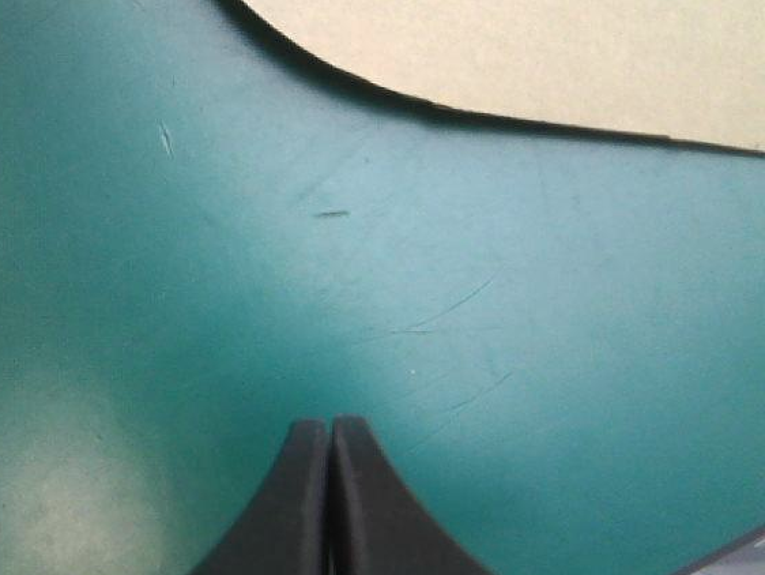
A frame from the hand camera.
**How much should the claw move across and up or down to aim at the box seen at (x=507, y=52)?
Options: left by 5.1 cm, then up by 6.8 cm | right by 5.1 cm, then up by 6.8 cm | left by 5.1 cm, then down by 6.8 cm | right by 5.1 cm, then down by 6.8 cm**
right by 5.1 cm, then up by 6.8 cm

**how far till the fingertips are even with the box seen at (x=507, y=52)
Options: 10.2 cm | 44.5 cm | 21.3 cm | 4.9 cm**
10.2 cm

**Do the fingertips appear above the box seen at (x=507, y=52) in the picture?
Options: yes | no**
no

